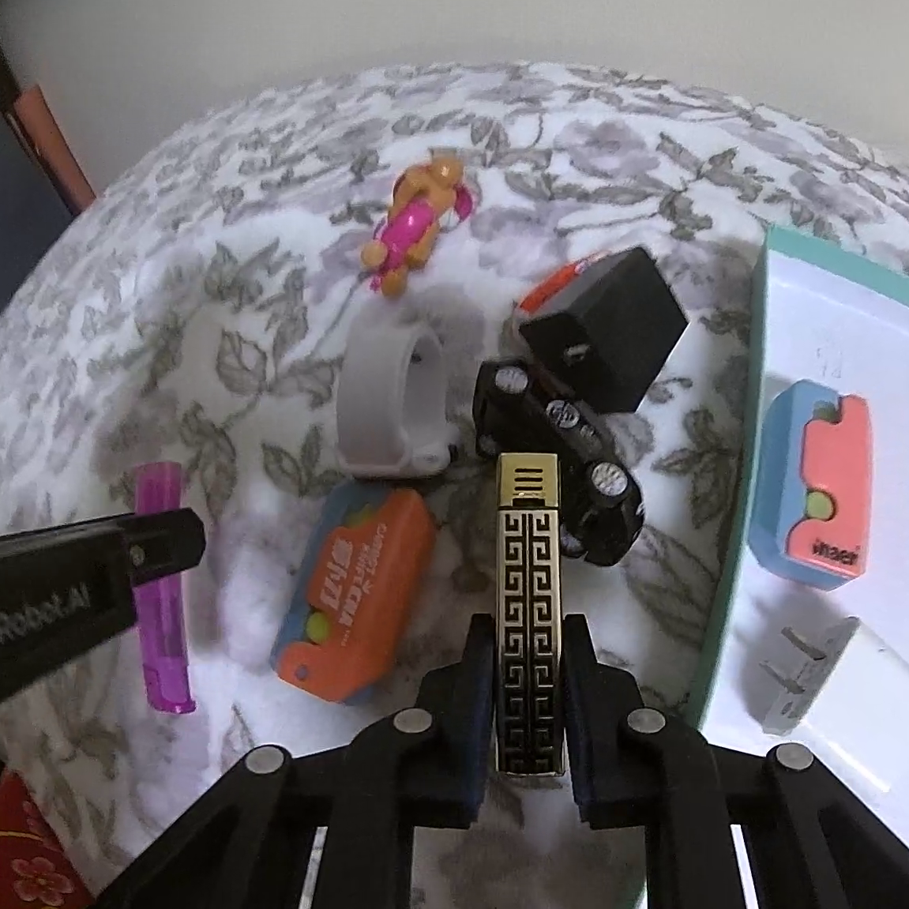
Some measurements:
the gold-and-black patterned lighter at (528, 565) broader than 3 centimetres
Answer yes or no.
no
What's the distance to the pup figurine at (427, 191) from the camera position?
I'd estimate 19.2 centimetres.
